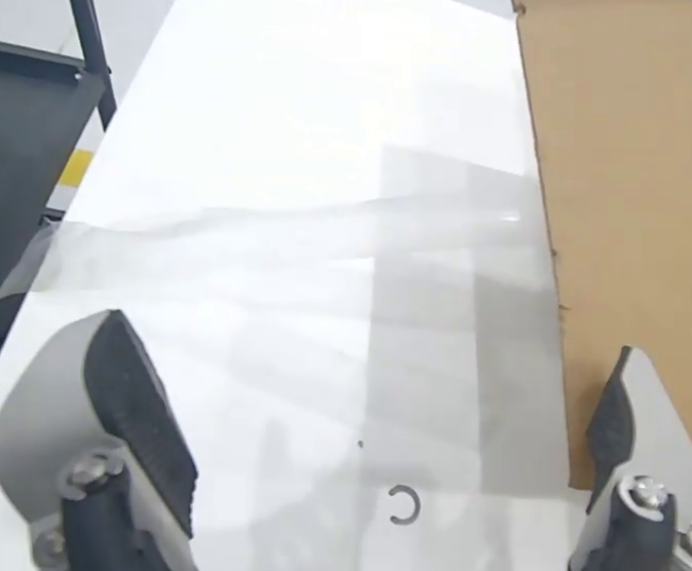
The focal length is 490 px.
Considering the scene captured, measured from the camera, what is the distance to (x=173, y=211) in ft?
0.948

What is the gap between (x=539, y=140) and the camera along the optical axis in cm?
16.9

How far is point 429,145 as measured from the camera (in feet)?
1.204

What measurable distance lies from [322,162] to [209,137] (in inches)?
2.89

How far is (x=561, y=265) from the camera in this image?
139 millimetres

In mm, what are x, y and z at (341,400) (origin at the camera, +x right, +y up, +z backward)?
(-2, -59, -251)

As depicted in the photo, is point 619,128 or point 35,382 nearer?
point 35,382

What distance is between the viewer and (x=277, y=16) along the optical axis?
0.402m

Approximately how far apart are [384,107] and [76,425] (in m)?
0.342

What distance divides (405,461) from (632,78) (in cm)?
19.5

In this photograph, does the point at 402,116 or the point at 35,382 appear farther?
the point at 402,116

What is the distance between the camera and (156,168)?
0.301 meters

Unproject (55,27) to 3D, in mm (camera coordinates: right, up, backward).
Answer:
(-704, 625, -1241)

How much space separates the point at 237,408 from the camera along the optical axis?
23.8 cm

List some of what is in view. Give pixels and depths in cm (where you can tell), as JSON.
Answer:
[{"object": "small ring", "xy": [400, 506]}, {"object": "table", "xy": [321, 92], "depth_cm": 37.0}]

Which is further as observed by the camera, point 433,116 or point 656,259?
point 433,116

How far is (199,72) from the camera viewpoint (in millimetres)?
352

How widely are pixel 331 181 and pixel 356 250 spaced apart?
5.5 centimetres
